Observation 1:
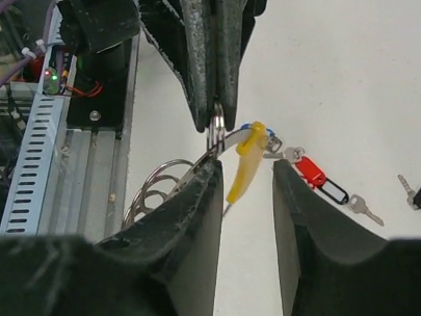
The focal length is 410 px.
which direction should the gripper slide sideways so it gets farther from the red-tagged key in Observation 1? left
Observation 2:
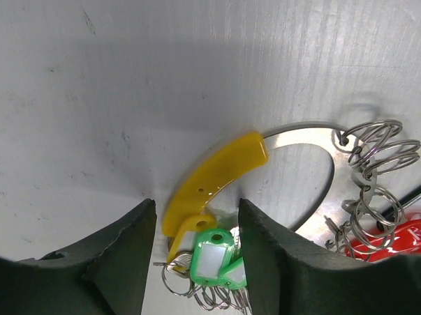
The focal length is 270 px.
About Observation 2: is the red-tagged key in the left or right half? right
